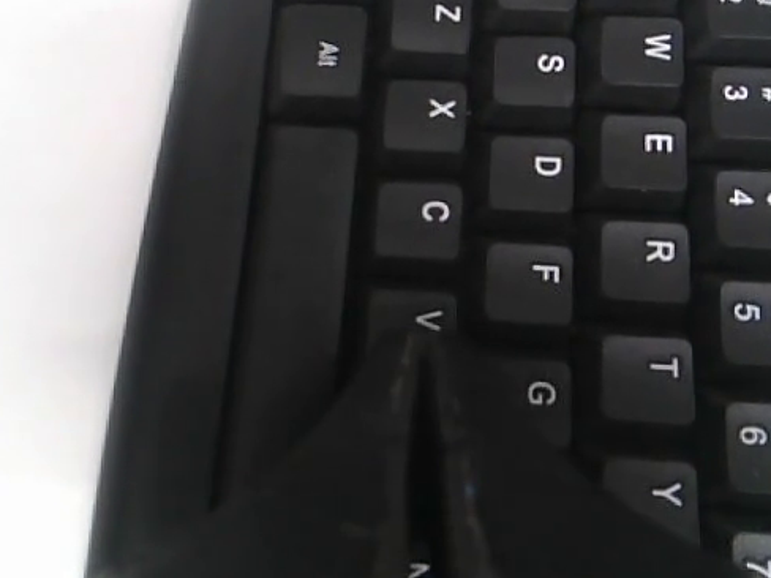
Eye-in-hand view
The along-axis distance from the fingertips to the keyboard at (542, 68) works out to 3.9 cm.
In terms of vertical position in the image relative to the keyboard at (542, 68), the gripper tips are further down.
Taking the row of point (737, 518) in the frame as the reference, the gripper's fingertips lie above it.
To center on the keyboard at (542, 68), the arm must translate right.
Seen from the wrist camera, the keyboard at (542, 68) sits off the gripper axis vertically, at 4.9 cm up.
